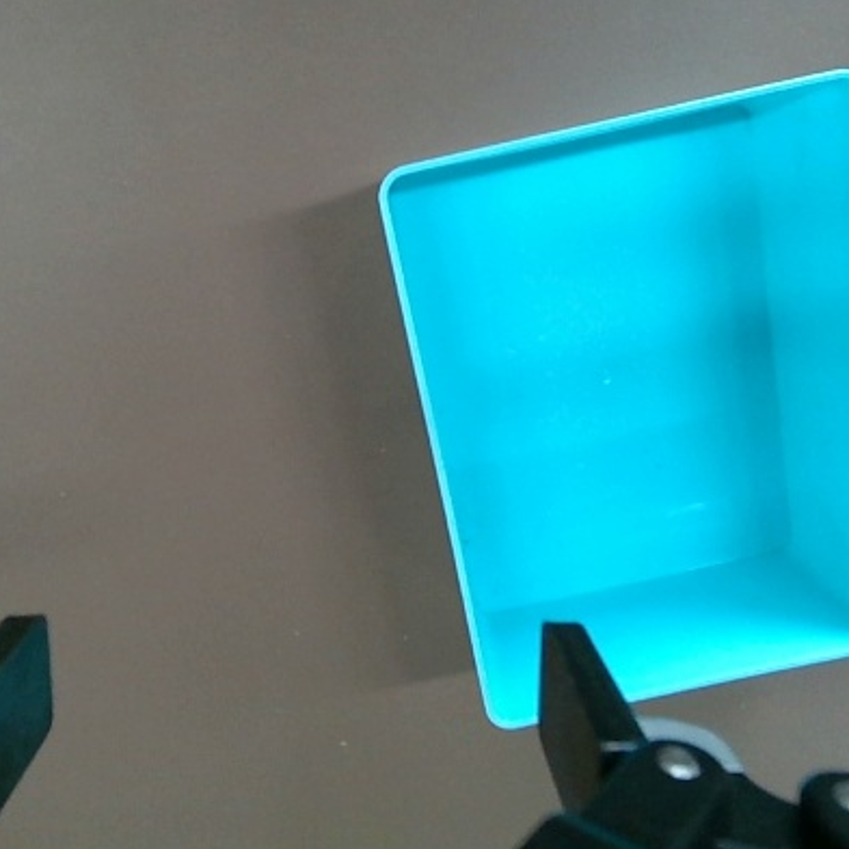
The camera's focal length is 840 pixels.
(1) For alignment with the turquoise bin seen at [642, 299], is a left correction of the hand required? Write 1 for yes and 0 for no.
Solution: 0
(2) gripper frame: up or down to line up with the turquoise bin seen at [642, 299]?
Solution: Up.
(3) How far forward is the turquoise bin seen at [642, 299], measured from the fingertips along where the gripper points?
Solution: Roughly 0.360 m.
